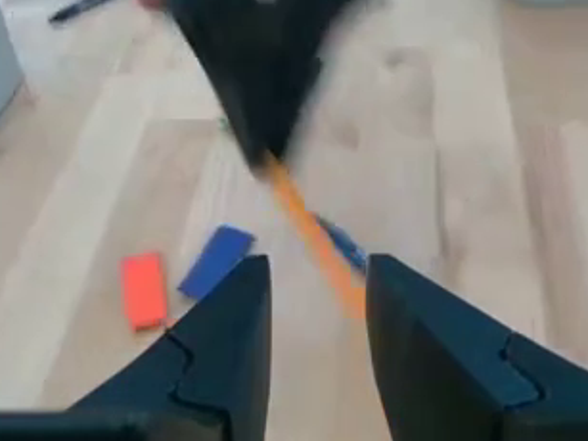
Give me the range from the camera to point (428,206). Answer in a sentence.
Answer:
The photo places point (428,206) at a depth of 350 mm.
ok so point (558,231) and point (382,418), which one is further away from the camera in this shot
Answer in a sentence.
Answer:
Of the pair point (558,231) and point (382,418), the one farther out is point (558,231).
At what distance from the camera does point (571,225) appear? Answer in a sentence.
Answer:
Point (571,225) is at a depth of 333 mm.
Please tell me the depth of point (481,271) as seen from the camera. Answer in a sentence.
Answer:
The camera sees point (481,271) at a depth of 320 mm.
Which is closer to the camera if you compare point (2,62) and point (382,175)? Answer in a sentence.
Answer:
Comparing how far point (2,62) and point (382,175) are from the camera, the nearer is point (382,175).
